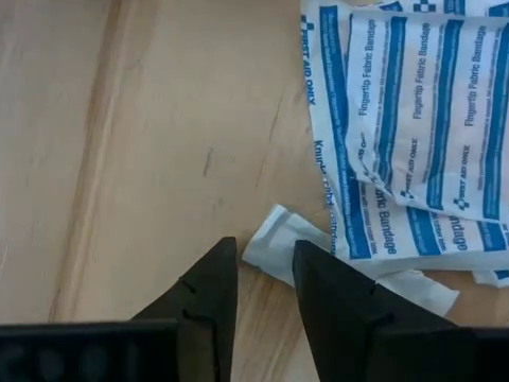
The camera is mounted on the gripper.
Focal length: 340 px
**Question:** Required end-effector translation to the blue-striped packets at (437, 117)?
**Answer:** right by 4.4 cm, up by 4.3 cm, back by 0.2 cm

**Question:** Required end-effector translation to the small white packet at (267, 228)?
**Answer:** left by 0.1 cm, up by 1.1 cm, back by 0.4 cm

